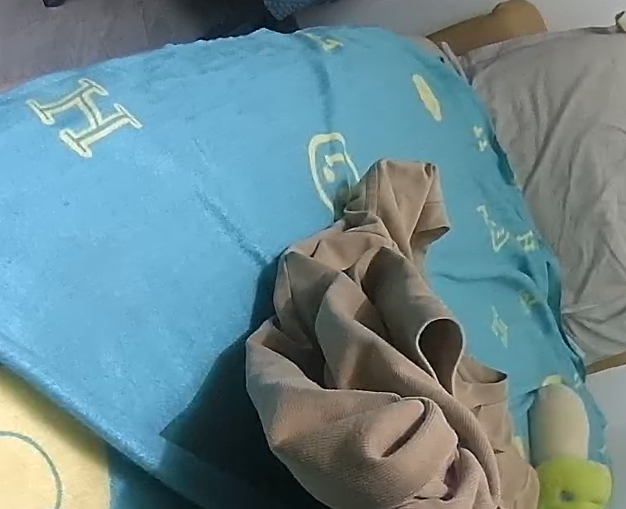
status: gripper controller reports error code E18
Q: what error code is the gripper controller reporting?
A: the gripper controller is reporting error code E18.
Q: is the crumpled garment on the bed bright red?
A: no, the crumpled garment is a tan or brownish color.
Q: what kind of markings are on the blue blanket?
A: pale yellow letters and shapes
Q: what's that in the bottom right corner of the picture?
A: it looks like a soft toy in bright green and cream.
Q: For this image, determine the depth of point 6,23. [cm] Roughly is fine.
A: It's 72 centimetres away.
